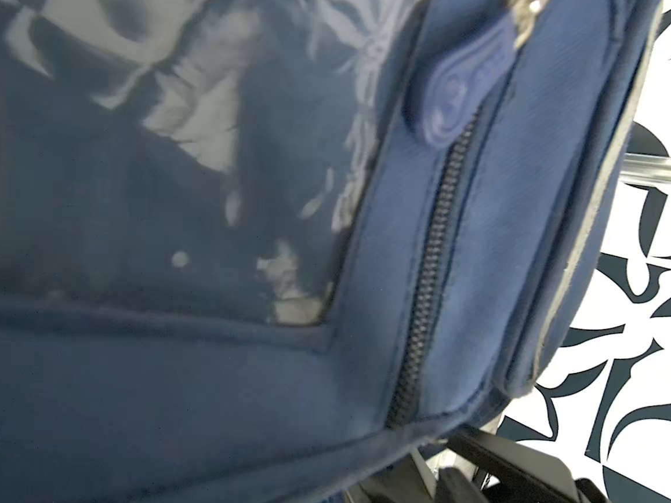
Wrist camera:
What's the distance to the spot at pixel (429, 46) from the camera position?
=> 2.6 in
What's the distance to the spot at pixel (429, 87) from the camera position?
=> 2.6 in
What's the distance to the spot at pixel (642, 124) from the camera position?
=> 24.9 in
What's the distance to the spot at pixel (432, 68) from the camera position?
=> 2.6 in
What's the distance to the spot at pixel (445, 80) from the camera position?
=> 2.6 in
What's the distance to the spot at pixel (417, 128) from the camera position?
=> 2.7 in
